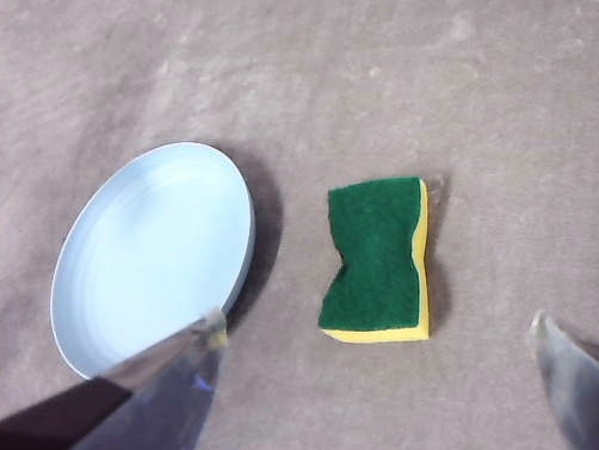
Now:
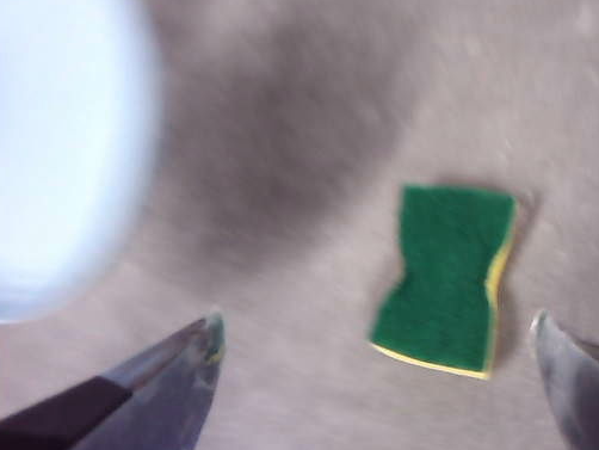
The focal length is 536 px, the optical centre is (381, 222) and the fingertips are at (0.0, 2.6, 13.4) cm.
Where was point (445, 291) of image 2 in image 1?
[374, 267]
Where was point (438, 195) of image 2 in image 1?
[356, 190]
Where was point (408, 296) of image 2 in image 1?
[345, 281]
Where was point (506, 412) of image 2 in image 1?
[451, 365]
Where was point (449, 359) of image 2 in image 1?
[386, 322]
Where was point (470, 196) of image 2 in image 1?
[382, 184]
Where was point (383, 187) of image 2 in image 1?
[319, 203]
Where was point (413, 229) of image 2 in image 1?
[340, 223]
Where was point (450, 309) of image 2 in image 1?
[380, 281]
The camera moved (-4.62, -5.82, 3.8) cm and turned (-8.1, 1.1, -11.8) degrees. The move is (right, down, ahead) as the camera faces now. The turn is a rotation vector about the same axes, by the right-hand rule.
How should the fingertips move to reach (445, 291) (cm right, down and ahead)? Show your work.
Same point in image 1: (374, 267)
Lens distortion: small
Without the rotation = (374, 267) rotated by (8.1, -1.1, 11.8) degrees = (363, 188)
Shift in y = 188 - 291 = -103 px
Pixels from centre = 188 - 222 = -34 px
Depth = (focal length * move down - pixels from centre * move ahead) / shift = (536 * (-5.82) - (-34) * 3.8) / (-103) = (-3119.52 - (-129.2)) / (-103) = -2990.32 / (-103) = 29.0 cm
Right of the camera = (x - centre x) * depth / focal length = (445 - 381) * 29.0 / 536 = 3.5 cm
Down from the camera = (y - centre y) * depth / focal length = (291 - 222) * 29.0 / 536 = 3.7 cm
Offset = (right, down, depth) - fingertips = (3.5, 3.7, 29.0) - (0.0, 2.6, 13.4) = (3.5, 1.1, 15.6) cm
Between the fingers? no
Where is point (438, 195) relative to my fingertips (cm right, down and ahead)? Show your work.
Same point in image 1: (356, 190)
Lens distortion: small
Without the rotation = (356, 190) rotated by (8.1, -1.1, 11.8) degrees = (360, 108)
Shift in y = 108 - 195 = -87 px
Pixels from centre = 108 - 222 = -114 px
Depth = (focal length * move down - pixels from centre * move ahead) / shift = (536 * (-5.82) - (-114) * 3.8) / (-87) = (-3119.52 - (-433.2)) / (-87) = -2686.32 / (-87) = 30.9 cm
Right of the camera = (x - centre x) * depth / focal length = (438 - 381) * 30.9 / 536 = 3.3 cm
Down from the camera = (y - centre y) * depth / focal length = (195 - 222) * 30.9 / 536 = -1.6 cm
Offset = (right, down, depth) - fingertips = (3.3, -1.6, 30.9) - (0.0, 2.6, 13.4) = (3.3, -4.2, 17.5) cm
Between the fingers? no
